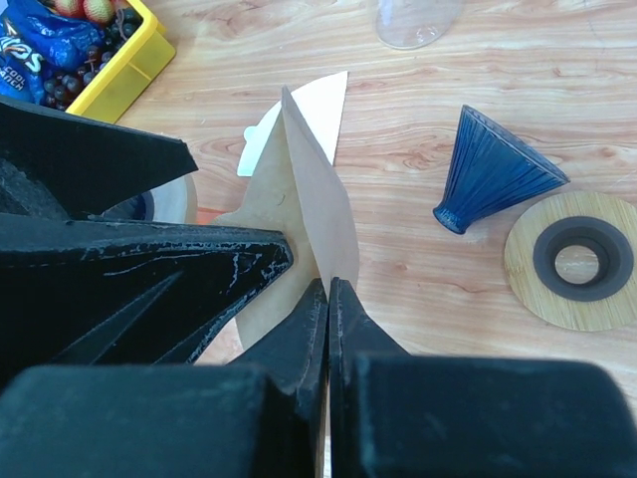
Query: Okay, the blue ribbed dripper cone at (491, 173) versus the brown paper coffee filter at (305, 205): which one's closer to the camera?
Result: brown paper coffee filter
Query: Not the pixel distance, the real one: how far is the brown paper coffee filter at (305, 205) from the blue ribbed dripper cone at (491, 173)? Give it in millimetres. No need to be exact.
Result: 218
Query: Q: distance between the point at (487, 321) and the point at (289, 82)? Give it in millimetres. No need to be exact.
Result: 323
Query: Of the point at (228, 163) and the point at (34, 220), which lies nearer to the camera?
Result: point at (34, 220)
